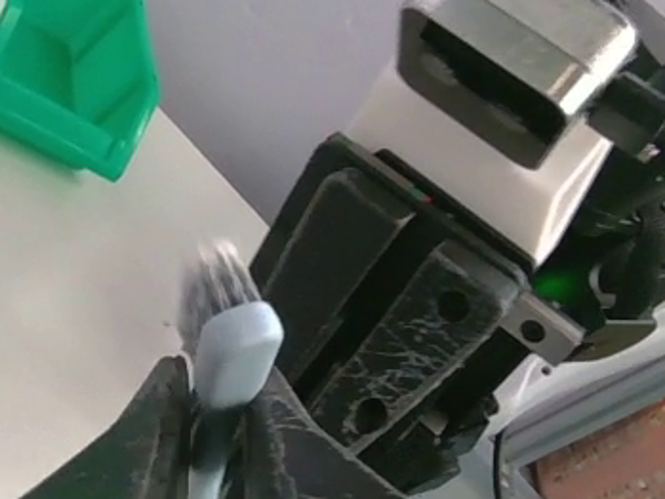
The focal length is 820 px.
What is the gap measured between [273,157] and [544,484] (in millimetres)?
441

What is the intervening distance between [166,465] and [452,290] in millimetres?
108

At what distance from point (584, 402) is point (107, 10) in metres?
0.569

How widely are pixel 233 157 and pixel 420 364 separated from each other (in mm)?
621

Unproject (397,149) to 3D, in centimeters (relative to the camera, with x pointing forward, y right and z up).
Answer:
(21.2, 1.6, 2.5)

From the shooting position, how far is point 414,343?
0.636 ft

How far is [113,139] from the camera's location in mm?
539

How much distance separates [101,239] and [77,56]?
172 millimetres

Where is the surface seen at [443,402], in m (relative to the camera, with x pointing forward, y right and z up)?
(0.229, 0.030, -0.042)

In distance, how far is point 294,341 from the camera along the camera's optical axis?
0.656 feet

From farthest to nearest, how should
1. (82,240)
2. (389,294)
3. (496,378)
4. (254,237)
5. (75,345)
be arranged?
(254,237) → (82,240) → (75,345) → (496,378) → (389,294)

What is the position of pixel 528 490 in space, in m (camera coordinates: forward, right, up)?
(0.870, 0.200, -0.250)

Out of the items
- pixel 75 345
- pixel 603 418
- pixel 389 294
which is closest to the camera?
pixel 389 294

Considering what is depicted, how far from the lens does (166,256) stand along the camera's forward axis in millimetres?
596

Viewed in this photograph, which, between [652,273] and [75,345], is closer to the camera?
[652,273]

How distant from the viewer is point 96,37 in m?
0.625

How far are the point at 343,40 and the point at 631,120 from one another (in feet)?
1.896

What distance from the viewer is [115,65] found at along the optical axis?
59.1cm

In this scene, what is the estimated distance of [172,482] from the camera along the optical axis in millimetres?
92

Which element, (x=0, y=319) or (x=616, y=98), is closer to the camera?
(x=616, y=98)

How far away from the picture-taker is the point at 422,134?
208mm

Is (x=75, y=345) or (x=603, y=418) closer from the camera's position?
(x=75, y=345)

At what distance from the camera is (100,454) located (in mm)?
95
